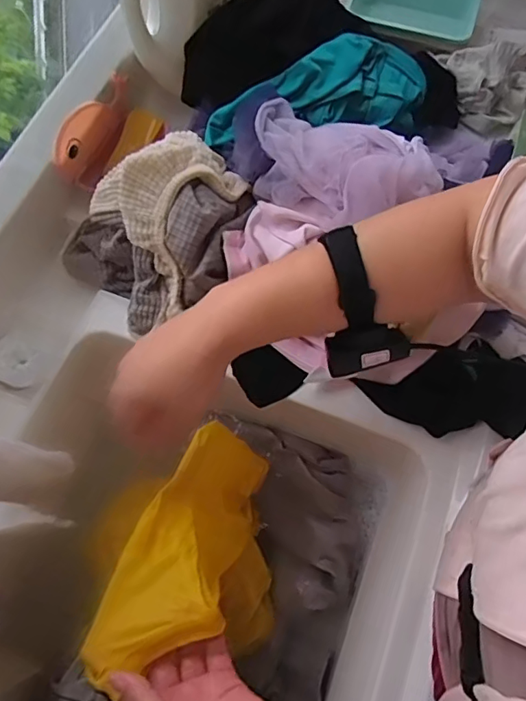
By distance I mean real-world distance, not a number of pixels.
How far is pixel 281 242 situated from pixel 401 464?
0.314 metres

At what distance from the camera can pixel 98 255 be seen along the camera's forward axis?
0.605 meters

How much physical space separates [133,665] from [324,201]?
0.452 metres

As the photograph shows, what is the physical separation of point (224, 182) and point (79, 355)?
27.2cm

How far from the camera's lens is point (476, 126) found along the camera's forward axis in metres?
0.635

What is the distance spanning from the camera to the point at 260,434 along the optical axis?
26.36 inches

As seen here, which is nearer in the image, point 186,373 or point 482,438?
point 186,373

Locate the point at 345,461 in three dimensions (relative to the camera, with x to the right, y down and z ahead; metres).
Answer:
(0.110, 0.135, 0.636)

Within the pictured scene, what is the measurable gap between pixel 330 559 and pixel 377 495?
94mm

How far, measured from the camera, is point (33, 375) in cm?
62.1

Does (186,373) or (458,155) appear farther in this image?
(458,155)

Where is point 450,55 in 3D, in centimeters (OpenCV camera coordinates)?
(25.0, -39.0, 61.9)

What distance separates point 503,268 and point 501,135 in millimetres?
416

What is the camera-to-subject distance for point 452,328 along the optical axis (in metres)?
0.482

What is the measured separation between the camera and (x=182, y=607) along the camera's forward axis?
48.2cm

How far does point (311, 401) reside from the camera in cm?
55.1

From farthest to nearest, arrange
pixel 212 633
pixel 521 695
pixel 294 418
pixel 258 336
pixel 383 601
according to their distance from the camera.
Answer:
pixel 294 418, pixel 383 601, pixel 212 633, pixel 258 336, pixel 521 695

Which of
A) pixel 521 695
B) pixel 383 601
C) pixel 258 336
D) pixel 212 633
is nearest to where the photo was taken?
pixel 521 695

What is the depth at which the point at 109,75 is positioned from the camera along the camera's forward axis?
0.622 m

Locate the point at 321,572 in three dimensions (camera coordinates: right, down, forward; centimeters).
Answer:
(7.7, 26.4, 62.6)

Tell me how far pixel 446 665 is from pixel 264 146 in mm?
496

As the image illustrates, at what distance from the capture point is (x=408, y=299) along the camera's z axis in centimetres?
38.3

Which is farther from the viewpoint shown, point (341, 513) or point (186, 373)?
point (341, 513)
